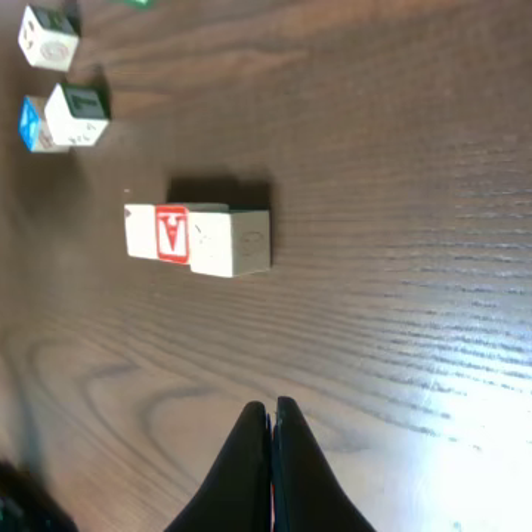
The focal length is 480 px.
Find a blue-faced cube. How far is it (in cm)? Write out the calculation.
Location: (77, 113)
Edge pixels: (46, 115), (107, 115)
Apparent span = 107 - 46 = 61 px
Actual span ≈ 4.1 cm
Distance = focal length × actual span / apparent span = 480 × 4.1 / 61 = 32.3 cm
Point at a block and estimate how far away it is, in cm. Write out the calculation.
Location: (48, 39)
Edge pixels: (19, 33), (77, 46)
Apparent span = √((77 - 19)² + (46 - 33)²) = 59 px
Actual span ≈ 4.1 cm
Distance = focal length × actual span / apparent span = 480 × 4.1 / 59 = 33.4 cm
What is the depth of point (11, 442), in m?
0.582
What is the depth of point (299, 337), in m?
0.242
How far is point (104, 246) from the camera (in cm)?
36.2
